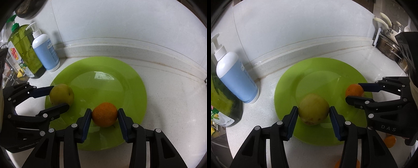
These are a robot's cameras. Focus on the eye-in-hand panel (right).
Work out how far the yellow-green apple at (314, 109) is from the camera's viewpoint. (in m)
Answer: 0.102 metres
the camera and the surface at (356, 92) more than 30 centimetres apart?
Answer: no
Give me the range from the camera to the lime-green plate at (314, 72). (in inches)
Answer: 8.1 inches
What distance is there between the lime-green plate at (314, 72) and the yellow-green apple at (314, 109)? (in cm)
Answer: 12.5 centimetres
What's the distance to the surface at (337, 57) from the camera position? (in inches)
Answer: 10.5 inches
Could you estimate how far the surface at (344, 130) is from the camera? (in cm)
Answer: 6.8 centimetres
